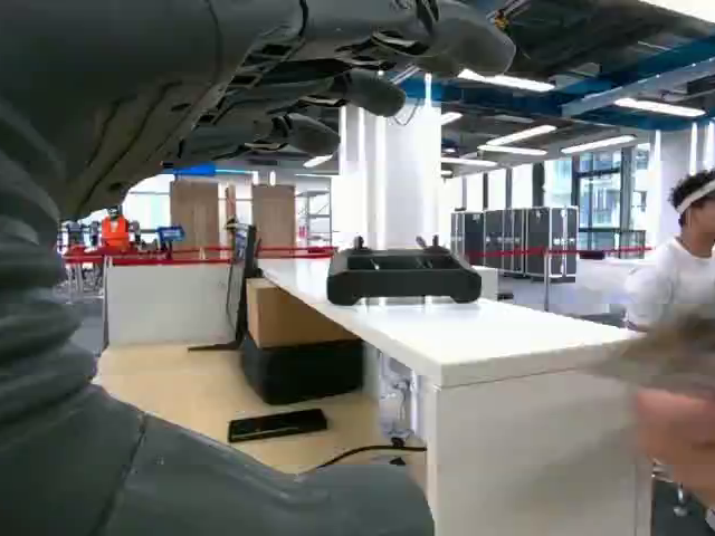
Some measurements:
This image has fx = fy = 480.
**Of the point at 625,431 and the point at 132,274, which has the smaller depth?
Options: the point at 132,274 | the point at 625,431**
the point at 625,431

**which is deeper the point at 415,432 or the point at 153,288
Options: the point at 415,432 | the point at 153,288**
the point at 153,288

**I want to know how far the point at 150,298 is from the camera.
Options: 8.2 feet | 4.4 feet | 15.0 feet | 2.4 feet**
4.4 feet

**Where along the depth axis is the point at 123,326, counting from the camera?
Options: 2.2 feet | 3.1 feet | 4.4 feet**
4.4 feet

**Say the depth of the point at 170,324.
Options: 32.6 feet | 4.4 feet | 16.8 feet | 8.6 feet**
4.4 feet

